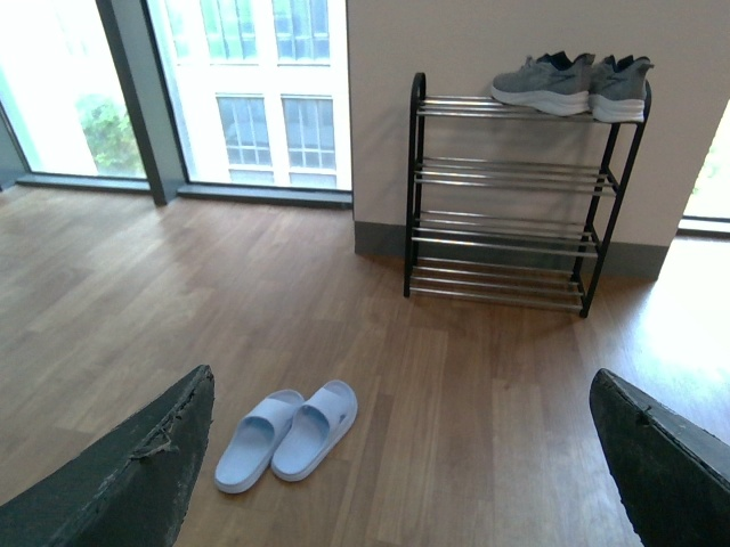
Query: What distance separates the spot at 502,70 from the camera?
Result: 107.0 cm
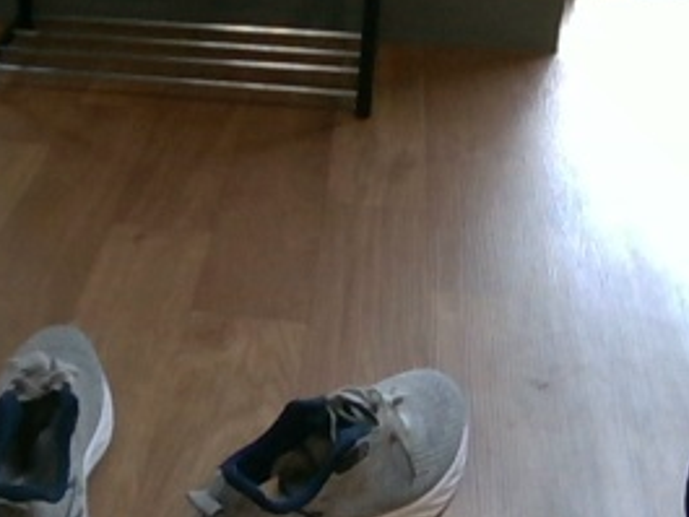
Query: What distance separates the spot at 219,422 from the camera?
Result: 80.5 cm
